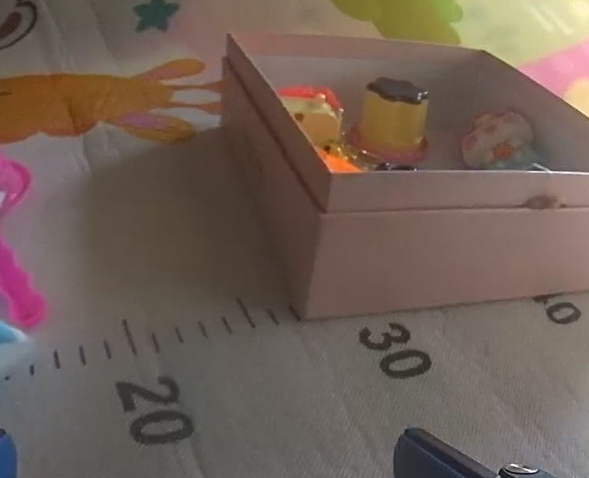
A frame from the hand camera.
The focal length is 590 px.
- the surface at (89,454) z distance from camera: 17.4cm.
- the surface at (60,303) depth: 23.2cm.
- the surface at (60,303) ↔ the surface at (89,454) distance: 7.9cm.
- the surface at (261,161) vs the surface at (345,50) closest: The surface at (261,161).
- camera range to the surface at (155,170): 33.4cm.
